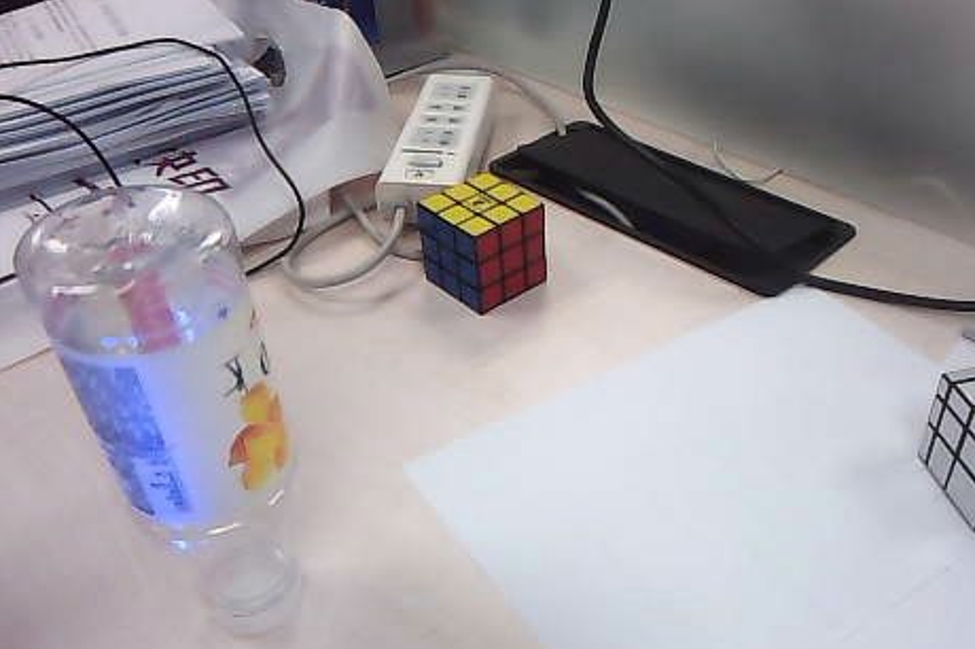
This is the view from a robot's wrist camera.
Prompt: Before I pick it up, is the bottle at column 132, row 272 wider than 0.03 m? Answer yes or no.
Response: yes

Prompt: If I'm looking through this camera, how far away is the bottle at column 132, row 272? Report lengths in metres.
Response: 0.291 m

